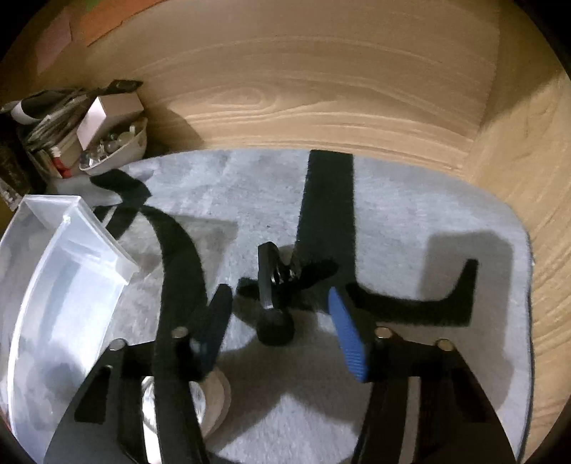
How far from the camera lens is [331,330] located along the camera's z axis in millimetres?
113

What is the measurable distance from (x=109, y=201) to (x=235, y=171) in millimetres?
155

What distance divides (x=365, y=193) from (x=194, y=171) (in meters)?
0.160

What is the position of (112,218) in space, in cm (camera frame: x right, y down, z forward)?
(-16.5, -1.8, 17.0)

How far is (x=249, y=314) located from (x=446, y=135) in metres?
0.282

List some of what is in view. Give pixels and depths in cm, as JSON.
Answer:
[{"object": "mat", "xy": [393, 221], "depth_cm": 15.0}]

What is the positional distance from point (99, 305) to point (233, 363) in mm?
117

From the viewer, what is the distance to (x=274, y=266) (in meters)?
0.120

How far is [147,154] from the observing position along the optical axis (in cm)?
24.2

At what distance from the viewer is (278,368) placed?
0.102 metres

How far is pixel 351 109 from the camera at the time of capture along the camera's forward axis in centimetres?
20.2

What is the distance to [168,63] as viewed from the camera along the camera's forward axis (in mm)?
172

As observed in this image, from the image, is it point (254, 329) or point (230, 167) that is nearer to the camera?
point (254, 329)

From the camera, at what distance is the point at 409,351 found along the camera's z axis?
0.063 metres

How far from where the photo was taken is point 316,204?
0.164 m

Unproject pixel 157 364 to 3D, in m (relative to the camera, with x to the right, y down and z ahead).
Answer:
(-0.041, 0.043, 0.056)

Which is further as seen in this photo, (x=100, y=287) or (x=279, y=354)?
(x=100, y=287)

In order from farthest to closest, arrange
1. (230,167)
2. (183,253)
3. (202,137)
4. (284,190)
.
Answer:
(202,137) > (230,167) > (284,190) > (183,253)
